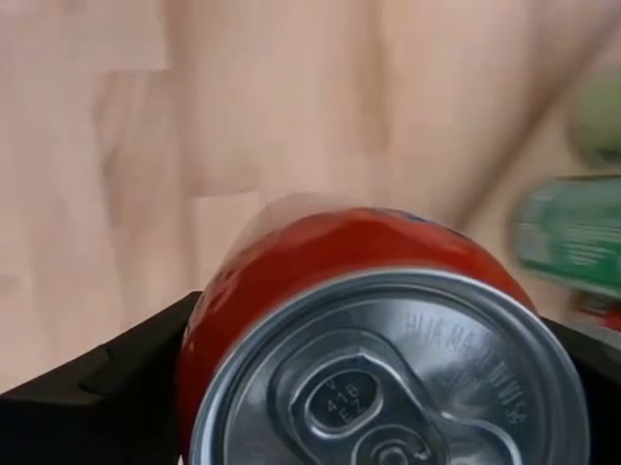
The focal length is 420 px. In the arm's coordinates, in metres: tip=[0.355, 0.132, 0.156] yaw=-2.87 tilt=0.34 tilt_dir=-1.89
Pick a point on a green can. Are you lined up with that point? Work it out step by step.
Green can: pixel (619, 233)
Where the gripper would land: (344, 307)
Error right in the image ≈ 0.144 m
Error up in the image ≈ 0.013 m
Image right, in the arm's axes = (cos(yaw), sin(yaw)) = (cos(-2.87), sin(-2.87)) = (-0.963, -0.268)
Image up, in the arm's axes = (-sin(yaw), cos(yaw)) = (0.268, -0.963)
Move = error right × image right + error up × image up = 0.144 × (-0.963, -0.268) + 0.013 × (0.268, -0.963) = (-0.135, -0.051) m
New position = tip + move = (0.355, 0.132) + (-0.135, -0.051) = (0.220, 0.081) m
Length of the move = √((-0.135)² + (-0.051)²) = 0.144 m
Lined up (within 0.02 m)? 0.144 ≥ 0.02, so no
